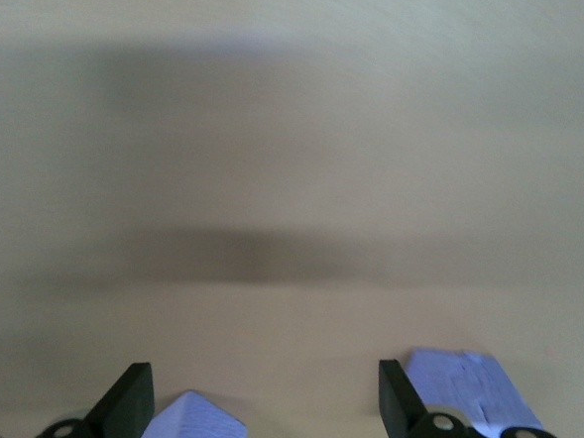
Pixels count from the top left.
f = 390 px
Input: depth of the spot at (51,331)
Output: ~257 millimeters.
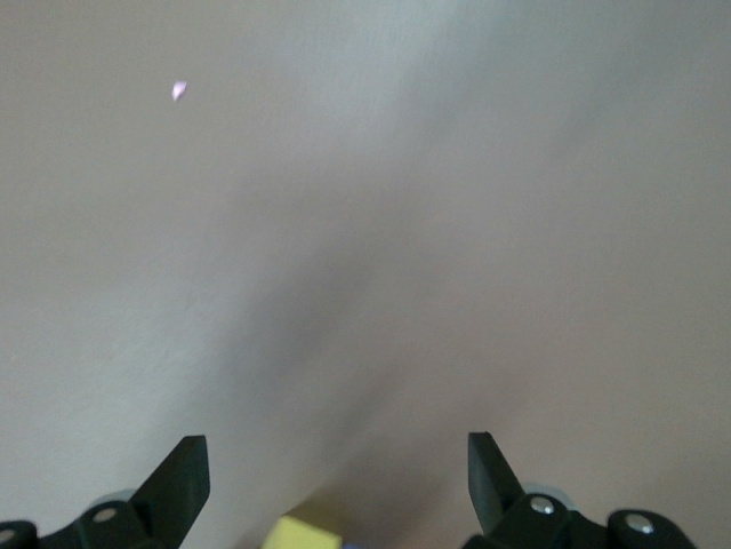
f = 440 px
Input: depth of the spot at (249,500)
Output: ~403 millimeters.
